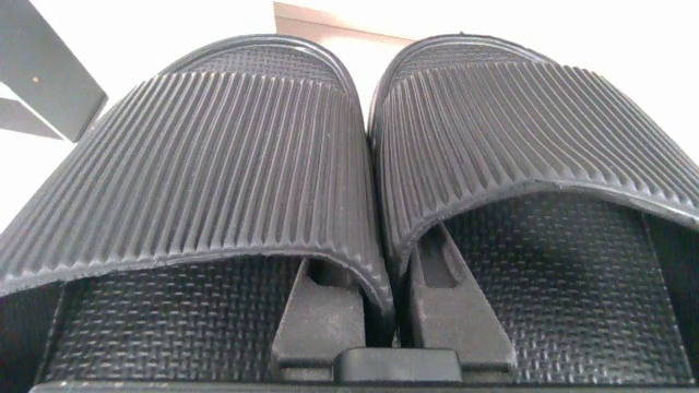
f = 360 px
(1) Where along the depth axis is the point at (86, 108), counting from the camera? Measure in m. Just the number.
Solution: 0.373
